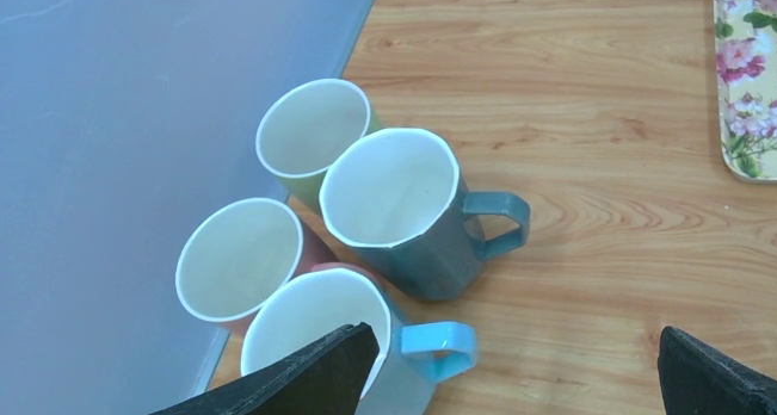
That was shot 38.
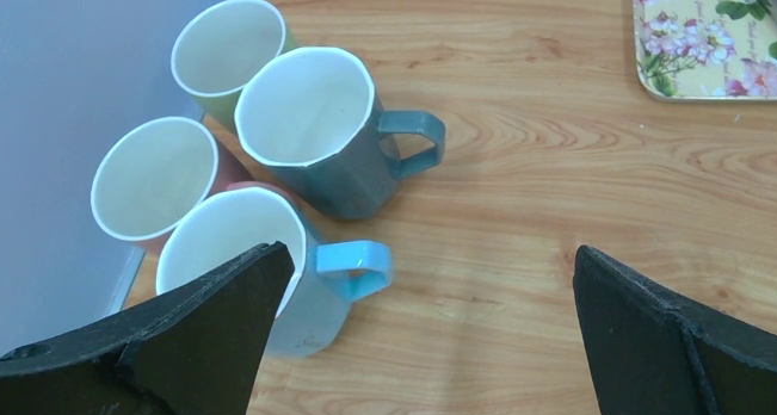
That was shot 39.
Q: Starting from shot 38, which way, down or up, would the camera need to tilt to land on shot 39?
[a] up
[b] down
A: b
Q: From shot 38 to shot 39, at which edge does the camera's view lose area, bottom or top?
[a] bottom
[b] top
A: b
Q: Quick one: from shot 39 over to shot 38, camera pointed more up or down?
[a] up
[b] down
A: a
